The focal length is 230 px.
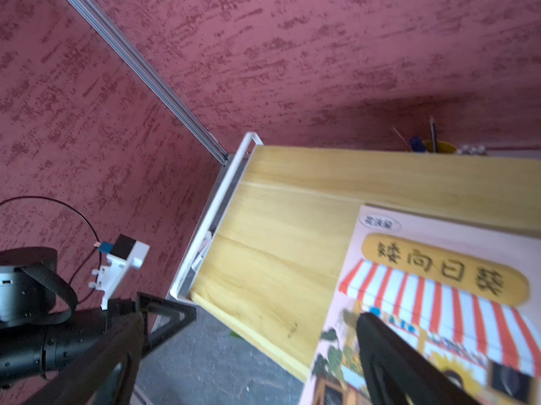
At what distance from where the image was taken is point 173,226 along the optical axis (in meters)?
0.741

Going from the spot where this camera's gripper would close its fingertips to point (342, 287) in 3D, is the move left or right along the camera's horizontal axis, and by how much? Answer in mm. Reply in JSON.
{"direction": "right", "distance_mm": 66}

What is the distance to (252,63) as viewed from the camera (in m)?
0.498

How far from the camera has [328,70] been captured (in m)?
0.464

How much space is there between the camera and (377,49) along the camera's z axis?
0.407 meters

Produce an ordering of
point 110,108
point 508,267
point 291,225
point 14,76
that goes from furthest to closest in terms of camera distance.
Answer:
point 110,108 → point 14,76 → point 291,225 → point 508,267

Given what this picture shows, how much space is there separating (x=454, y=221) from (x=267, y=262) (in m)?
0.149

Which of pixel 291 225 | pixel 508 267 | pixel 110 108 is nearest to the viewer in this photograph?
pixel 508 267

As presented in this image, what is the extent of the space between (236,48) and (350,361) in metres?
0.528

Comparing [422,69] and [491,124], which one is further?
[491,124]

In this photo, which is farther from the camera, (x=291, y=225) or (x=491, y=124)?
(x=491, y=124)

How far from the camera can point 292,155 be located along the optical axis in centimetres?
27.5

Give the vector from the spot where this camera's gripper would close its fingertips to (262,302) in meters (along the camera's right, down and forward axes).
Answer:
(0.002, 0.037, 0.117)

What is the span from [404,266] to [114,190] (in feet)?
2.135

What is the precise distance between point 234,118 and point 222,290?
1.848 ft

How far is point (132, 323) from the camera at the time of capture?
0.277 ft

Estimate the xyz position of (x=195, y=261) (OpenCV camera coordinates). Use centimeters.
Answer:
(-9.0, 6.5, 26.4)

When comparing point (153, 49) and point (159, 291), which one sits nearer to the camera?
point (153, 49)

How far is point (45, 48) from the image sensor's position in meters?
0.418

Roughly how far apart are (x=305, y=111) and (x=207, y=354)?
614 mm

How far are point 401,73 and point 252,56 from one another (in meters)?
0.287

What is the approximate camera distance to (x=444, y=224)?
0.181 m

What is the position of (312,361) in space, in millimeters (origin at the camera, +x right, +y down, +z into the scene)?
(30, 111, 176)

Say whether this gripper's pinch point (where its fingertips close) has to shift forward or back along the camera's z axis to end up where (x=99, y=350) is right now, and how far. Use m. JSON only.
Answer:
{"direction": "back", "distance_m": 0.028}

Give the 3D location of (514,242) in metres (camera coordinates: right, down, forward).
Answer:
(0.152, 0.023, 0.162)

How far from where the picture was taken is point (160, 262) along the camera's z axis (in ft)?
2.342

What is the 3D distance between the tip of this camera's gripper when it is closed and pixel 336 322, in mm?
110
